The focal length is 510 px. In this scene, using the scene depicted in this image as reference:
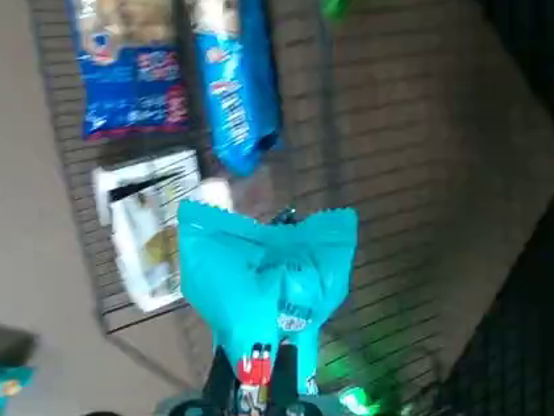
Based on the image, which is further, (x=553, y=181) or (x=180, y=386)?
(x=553, y=181)

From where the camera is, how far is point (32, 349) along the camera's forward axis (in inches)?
21.93

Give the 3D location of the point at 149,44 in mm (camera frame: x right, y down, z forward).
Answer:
(-126, -162, 500)

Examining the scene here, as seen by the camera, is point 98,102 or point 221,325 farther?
point 98,102

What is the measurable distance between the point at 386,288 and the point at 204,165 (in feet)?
1.180

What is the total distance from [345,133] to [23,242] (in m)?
0.414

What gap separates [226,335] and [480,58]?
0.779 meters

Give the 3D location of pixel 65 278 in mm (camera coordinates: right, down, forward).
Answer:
(-229, 76, 558)

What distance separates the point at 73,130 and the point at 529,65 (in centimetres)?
70.8

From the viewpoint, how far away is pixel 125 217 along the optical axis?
509mm

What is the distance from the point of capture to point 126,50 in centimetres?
49.0

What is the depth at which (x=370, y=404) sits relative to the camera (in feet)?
2.654

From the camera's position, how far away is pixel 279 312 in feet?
0.458

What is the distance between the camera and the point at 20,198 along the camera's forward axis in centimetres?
52.1

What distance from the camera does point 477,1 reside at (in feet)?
2.508

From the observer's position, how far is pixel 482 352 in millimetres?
905

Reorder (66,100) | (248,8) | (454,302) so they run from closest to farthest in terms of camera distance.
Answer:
(248,8), (66,100), (454,302)

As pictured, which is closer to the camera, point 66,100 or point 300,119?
point 66,100

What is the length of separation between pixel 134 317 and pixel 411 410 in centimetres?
51.3

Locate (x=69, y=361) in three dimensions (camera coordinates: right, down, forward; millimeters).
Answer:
(-232, 171, 578)

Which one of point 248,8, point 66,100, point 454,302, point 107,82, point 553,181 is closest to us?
point 248,8

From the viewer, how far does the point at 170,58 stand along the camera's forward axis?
0.514 metres

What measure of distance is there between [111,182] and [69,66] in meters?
0.125
